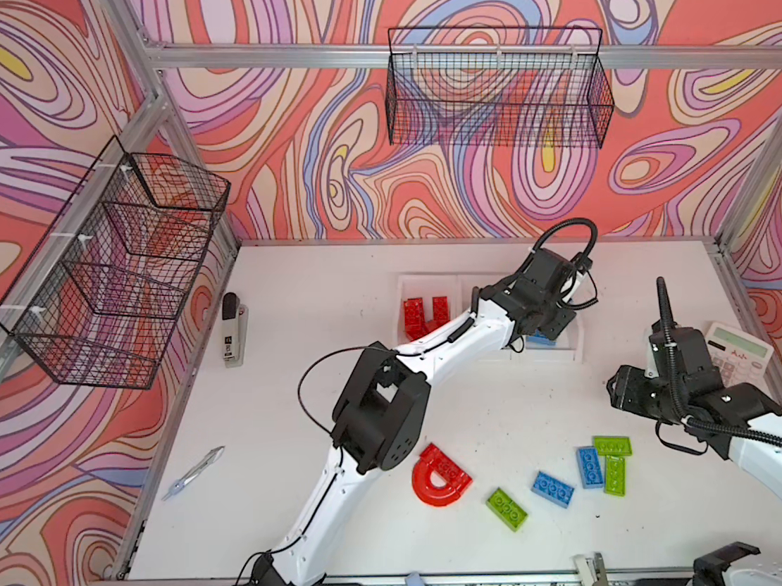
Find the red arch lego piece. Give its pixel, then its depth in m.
(437, 481), 0.865 m
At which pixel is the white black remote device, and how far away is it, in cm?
(234, 315), 104.2 cm
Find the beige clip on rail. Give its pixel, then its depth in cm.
(594, 584), 75.3 cm
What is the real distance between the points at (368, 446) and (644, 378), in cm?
41.4
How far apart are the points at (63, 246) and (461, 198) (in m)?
0.755
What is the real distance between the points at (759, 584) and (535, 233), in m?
0.856
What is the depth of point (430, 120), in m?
1.051
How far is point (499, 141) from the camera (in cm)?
110.5
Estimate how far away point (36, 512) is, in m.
0.684
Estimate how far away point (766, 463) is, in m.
0.528
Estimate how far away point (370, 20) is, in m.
0.907
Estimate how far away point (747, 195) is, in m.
1.172
